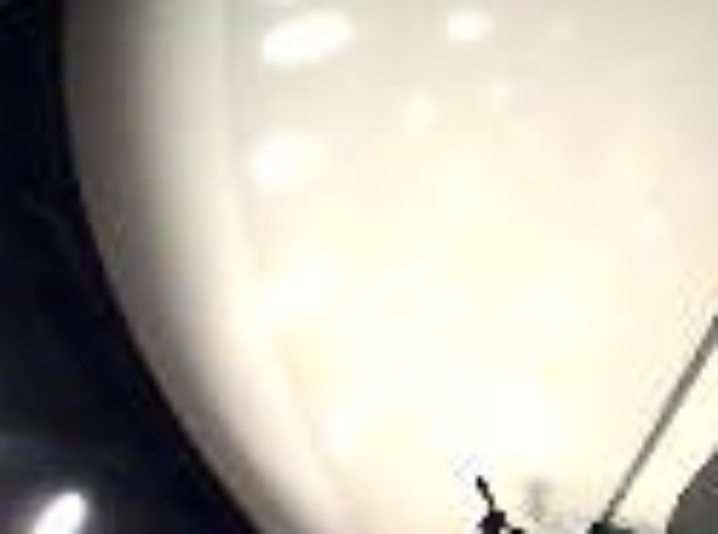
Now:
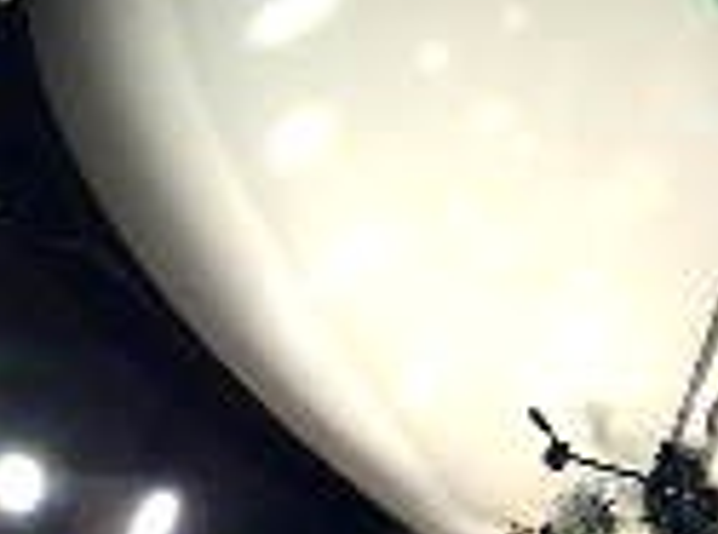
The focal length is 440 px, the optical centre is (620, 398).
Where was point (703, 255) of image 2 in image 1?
[657, 349]
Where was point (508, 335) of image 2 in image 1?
[466, 405]
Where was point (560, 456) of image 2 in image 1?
[494, 524]
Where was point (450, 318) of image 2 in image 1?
[413, 380]
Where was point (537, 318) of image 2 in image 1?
[498, 394]
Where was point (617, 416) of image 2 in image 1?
[553, 492]
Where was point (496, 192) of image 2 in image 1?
[490, 280]
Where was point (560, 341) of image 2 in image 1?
[515, 417]
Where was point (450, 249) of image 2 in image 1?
[431, 319]
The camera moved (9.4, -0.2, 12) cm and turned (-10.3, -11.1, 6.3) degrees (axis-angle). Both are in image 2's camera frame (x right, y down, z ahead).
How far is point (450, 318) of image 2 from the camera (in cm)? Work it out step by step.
In image 1: (413, 380)
Lens distortion: too large to triangulate
Depth ≈ 117.5 cm
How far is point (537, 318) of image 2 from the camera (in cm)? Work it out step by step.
In image 1: (498, 394)
Lens distortion: small
With the camera's turn undone = (498, 394) rotated by (10.3, 11.1, -6.3) degrees = (581, 324)
Parallax in x = 581 - 537 = 44 px
Pixels from centre = 581 - 620 = -39 px
Depth = (focal length × move right - pixels from centre × move ahead) / parallax = (440 × 9.4 - (-39) × 12) / 44 = (4136 - (-468)) / 44 = 4604 / 44 = 104.6 cm
